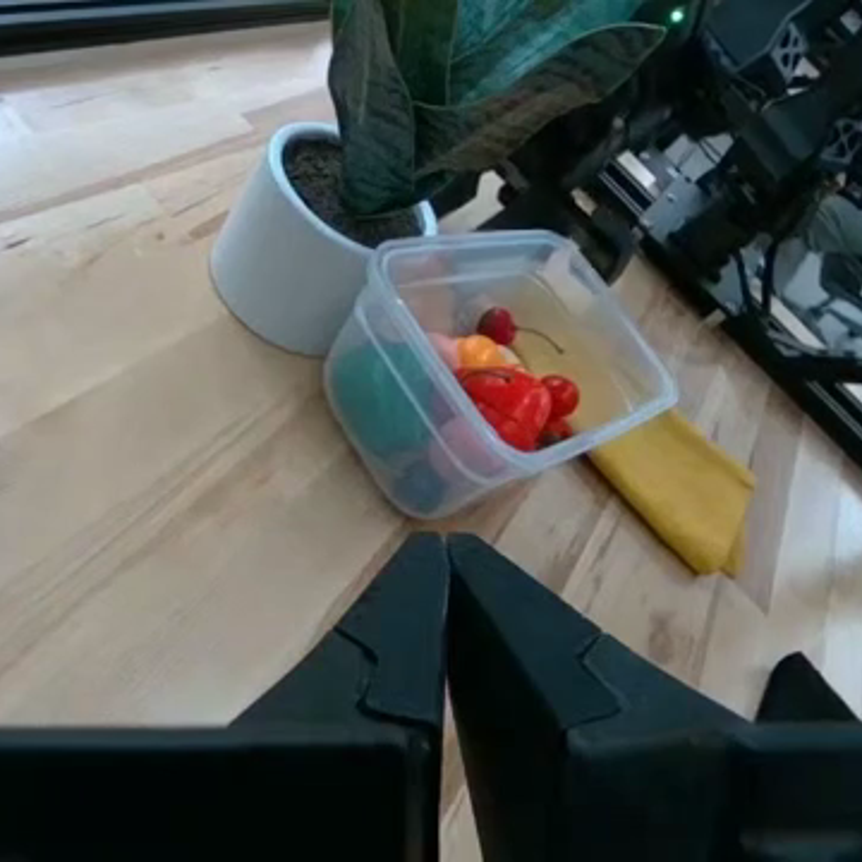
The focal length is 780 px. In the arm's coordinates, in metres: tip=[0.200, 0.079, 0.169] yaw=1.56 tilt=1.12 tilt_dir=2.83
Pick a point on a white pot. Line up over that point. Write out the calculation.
White pot: at (288, 264)
Going straight down, the gripper lands at: (95, 843)
Gap right in the image ≈ 0.019 m
Gap up in the image ≈ 0.237 m
Image right, in the arm's axes = (cos(yaw), sin(yaw)) = (cos(1.56), sin(1.56)) = (0.011, 1.000)
Image up, in the arm's axes = (-sin(yaw), cos(yaw)) = (-1.000, 0.011)
Move = gap right × image right + gap up × image up = 0.019 × (0.011, 1.000) + 0.237 × (-1.000, 0.011) = (-0.237, 0.022) m
New position = tip + move = (0.200, 0.079) + (-0.237, 0.022) = (-0.037, 0.101) m
Length of the move = √((-0.237)² + 0.022²) = 0.238 m
Lined up before moving (within 0.02 m)? 0.238 ≥ 0.02, so no
